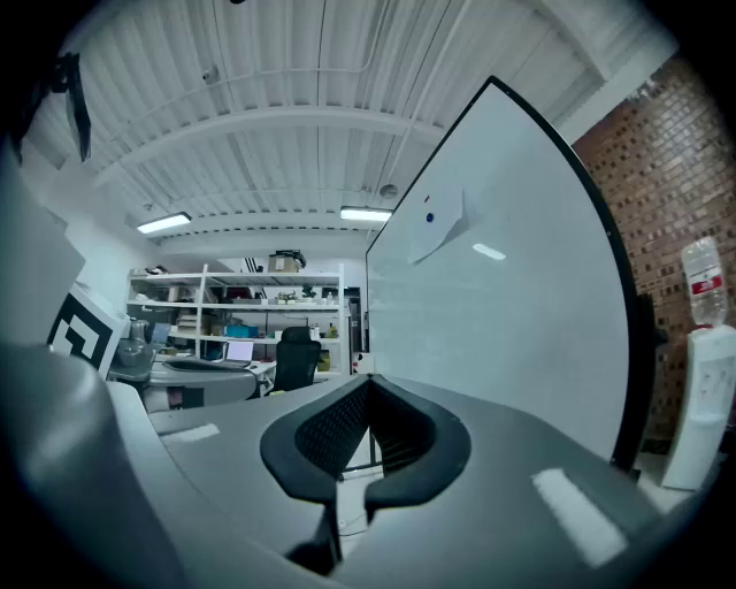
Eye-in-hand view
<question>Taking 3.3 feet as the threshold, is pixel (327, 200) beyond it from the camera? (Y/N)</question>
<answer>Y</answer>
<question>Please tell me the depth of pixel (235, 189) as seen from the camera. I need it in feet.</question>
<answer>approx. 5.7 feet</answer>
<question>If I drew a straight line from pixel (528, 236) to pixel (335, 339), how long would it be? I need it in feet.</question>
<answer>approx. 6.8 feet</answer>
<question>Which lies at the greater depth: pixel (528, 236) or pixel (335, 339)?</question>
<answer>pixel (335, 339)</answer>
<question>Is it more than 10 feet from the camera to pixel (324, 192)? (Y/N)</question>
<answer>N</answer>
<question>2 feet — is pixel (458, 301) closer than that to the camera? (Y/N)</question>
<answer>Y</answer>
<question>So how far is pixel (482, 344) from pixel (458, 301)? I need it in feet.</question>
<answer>approx. 0.4 feet</answer>
<question>In this picture, how far from the camera is pixel (482, 344)? I need it in feet.</question>
<answer>approx. 1.1 feet</answer>
